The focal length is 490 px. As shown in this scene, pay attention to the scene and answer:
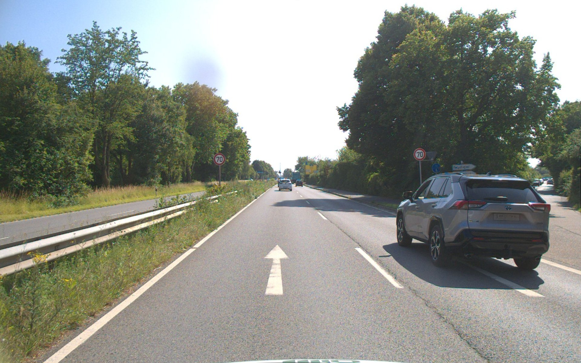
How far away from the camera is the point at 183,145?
203 feet

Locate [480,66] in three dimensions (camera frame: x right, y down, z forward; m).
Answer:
(11.16, -6.42, 29.46)

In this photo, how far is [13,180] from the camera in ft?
90.0

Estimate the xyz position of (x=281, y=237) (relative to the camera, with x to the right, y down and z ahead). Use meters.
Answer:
(-0.37, 1.51, 13.18)

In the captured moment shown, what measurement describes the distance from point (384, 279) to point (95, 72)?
136 ft

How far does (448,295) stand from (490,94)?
85.2ft

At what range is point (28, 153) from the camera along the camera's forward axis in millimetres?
28041

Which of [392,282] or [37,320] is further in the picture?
[392,282]

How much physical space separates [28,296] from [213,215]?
9200 mm

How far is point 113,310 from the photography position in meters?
5.85

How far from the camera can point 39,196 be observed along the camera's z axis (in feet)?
98.2

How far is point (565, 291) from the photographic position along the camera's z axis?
7.15 meters

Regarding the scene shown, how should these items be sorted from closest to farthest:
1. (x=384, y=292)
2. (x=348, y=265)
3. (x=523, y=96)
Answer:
(x=384, y=292)
(x=348, y=265)
(x=523, y=96)

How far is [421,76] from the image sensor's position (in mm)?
36166

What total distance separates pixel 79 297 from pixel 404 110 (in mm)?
34214

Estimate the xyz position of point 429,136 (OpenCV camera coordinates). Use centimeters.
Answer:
(909, -268, 3301)

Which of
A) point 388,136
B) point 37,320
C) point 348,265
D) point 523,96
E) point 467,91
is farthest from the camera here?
point 388,136

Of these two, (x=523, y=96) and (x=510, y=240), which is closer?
(x=510, y=240)

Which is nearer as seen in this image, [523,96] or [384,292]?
[384,292]

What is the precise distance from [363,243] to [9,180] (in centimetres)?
2365

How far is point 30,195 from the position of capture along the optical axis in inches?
1121

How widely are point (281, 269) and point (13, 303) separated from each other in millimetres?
4429

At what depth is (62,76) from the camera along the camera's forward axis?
4309cm
